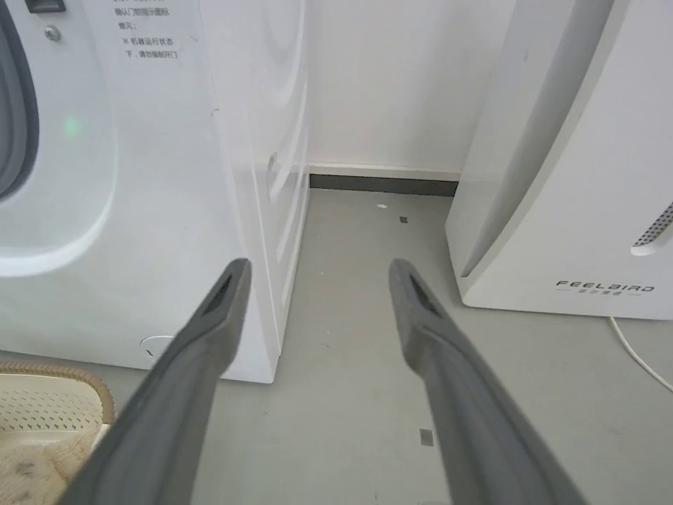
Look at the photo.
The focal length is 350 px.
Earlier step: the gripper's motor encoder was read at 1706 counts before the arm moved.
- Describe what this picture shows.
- Two grey gripper fingers point over a grey floor, with a white front-loading machine and a basket on the left and a white FEELBIRD unit on the right.
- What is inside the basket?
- A light-coloured, fluffy-looking piece of fabric is in the basket.
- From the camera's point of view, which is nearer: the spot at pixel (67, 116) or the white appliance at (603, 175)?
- The spot at pixel (67, 116).
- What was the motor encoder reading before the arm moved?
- The motor encoder read 1706 counts.
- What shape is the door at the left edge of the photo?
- The door looks round.
